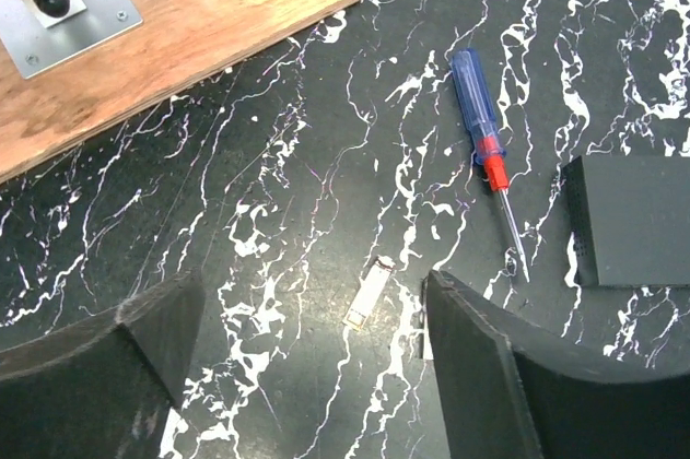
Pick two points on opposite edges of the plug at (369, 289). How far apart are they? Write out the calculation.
Actual size ≈ 5.7 cm
Edge pixels: (352, 326), (386, 257)
Apparent size = √((386 - 352)² + (326 - 257)²) = 77 px
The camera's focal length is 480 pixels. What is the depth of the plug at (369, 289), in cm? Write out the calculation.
Distance = focal length · actual size / apparent size = 480 · 5.7 / 77 = 35.5 cm
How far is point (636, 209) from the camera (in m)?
0.351
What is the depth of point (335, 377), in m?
0.332
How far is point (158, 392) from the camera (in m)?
0.110
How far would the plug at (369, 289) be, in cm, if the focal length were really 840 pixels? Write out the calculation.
Distance = focal length · actual size / apparent size = 840 · 5.7 / 77 = 62.2 cm
